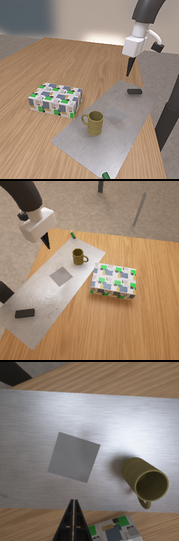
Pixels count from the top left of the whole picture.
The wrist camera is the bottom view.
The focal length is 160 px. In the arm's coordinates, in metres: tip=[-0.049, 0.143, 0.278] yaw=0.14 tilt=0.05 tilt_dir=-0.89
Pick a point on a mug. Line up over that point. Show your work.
Mug: pixel (147, 482)
Where the gripper would land: (73, 448)
Error right in the picture ≈ 0.175 m
Error up in the picture ≈ -0.071 m
Picture right, in the arm's axes = (cos(yaw), sin(yaw)) = (cos(0.14), sin(0.14)) = (0.990, 0.140)
Picture up, in the arm's axes = (-sin(yaw), cos(yaw)) = (-0.140, 0.990)
Move = error right × picture right + error up × picture up = 0.175 × (0.990, 0.140) + (-0.071) × (-0.140, 0.990) = (0.183, -0.046) m
New position = tip + move = (-0.049, 0.143) + (0.183, -0.046) = (0.134, 0.097) m
Distance to move = √(0.183² + (-0.046)²) = 0.189 m
Lined up before moving (within 0.02 m)? 0.189 ≥ 0.02, so no
